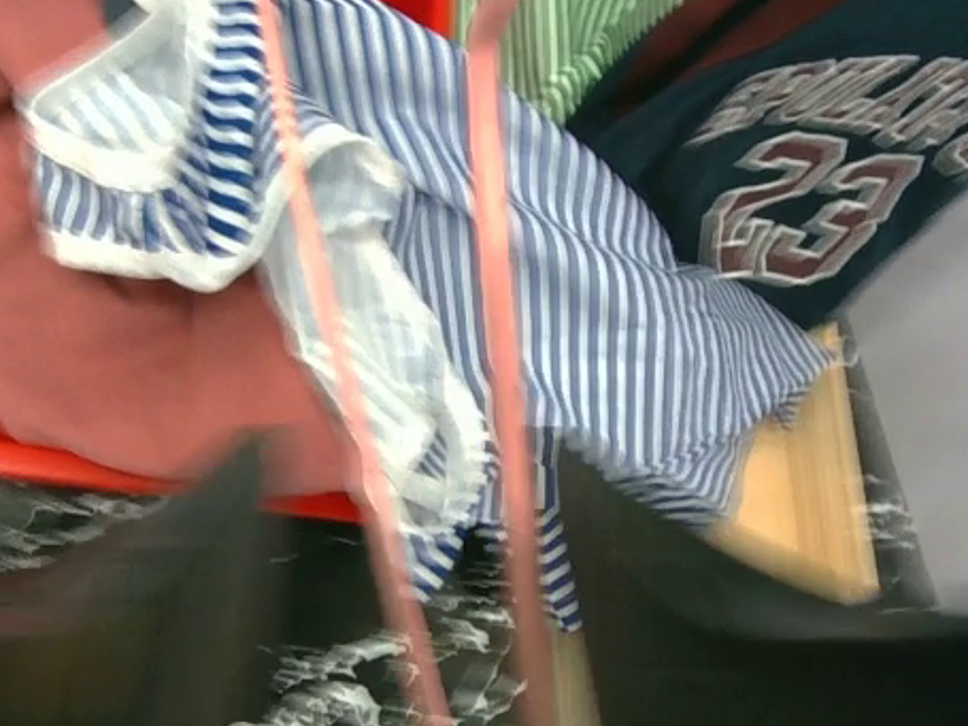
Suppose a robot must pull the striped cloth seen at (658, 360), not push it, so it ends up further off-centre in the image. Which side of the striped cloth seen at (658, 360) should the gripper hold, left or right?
Right.

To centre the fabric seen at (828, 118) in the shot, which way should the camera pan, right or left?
Right.

